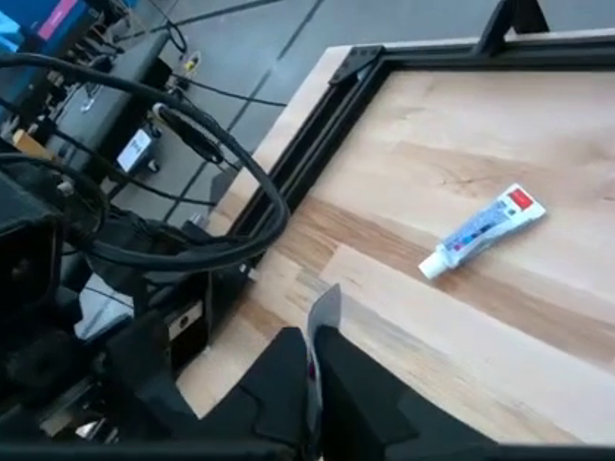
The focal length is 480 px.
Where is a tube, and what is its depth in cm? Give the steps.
Location: (515, 210)
Endpoints: (420, 264), (532, 197)
Size in pixels = sqrt((532 - 420)**2 + (264 - 197)**2) = 131 px
Physical size ~ 10.0 cm
Distance = focal length * physical size / size in pixels = 480 * 10.0 / 131 = 36.6 cm
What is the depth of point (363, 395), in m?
0.072
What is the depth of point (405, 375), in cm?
38.7
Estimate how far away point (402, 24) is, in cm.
230.8
